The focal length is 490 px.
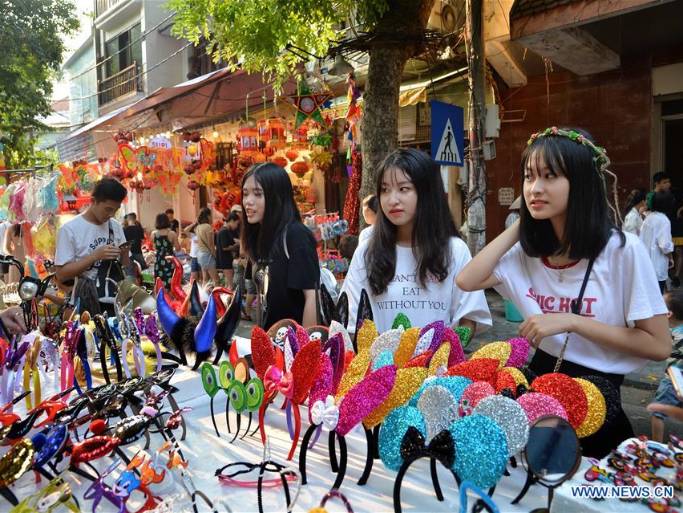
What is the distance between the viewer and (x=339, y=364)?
106 cm

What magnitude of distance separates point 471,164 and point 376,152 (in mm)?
1094

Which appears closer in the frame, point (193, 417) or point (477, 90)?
point (193, 417)

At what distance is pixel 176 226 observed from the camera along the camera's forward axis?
35.7ft

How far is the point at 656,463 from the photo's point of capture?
872mm

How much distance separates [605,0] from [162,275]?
19.6 ft

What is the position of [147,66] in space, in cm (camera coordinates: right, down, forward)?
(-595, -584, 1514)

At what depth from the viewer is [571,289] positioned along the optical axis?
49.1 inches

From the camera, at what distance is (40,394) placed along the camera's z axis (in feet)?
4.42

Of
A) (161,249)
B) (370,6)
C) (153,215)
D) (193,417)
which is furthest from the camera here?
(153,215)

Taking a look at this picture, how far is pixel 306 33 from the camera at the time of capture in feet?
14.6

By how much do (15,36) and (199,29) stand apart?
628 centimetres

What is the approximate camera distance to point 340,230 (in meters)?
6.03

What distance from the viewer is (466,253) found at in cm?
167

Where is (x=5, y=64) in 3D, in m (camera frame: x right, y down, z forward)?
(-5.89, -3.35, 8.60)

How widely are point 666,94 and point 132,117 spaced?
10317mm

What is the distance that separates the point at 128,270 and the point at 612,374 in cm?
301

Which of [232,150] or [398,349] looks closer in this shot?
[398,349]

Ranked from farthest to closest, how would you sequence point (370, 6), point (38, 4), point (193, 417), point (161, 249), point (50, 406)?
point (38, 4)
point (161, 249)
point (370, 6)
point (193, 417)
point (50, 406)

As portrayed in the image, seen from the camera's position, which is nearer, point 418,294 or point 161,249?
point 418,294

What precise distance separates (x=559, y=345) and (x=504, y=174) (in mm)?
6667

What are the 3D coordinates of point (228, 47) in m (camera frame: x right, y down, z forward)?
(-0.99, -1.83, 4.34)

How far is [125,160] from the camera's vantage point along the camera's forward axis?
8.61 metres
